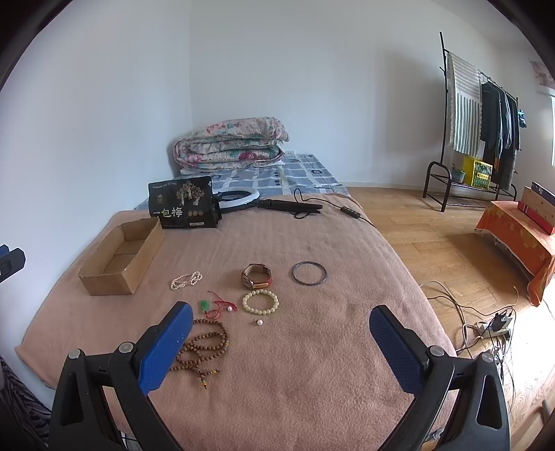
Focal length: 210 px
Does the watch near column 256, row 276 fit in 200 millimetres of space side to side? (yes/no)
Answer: Yes
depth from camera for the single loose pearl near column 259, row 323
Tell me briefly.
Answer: 322 millimetres, roughly.
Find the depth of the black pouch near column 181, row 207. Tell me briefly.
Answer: It's about 592 millimetres away.
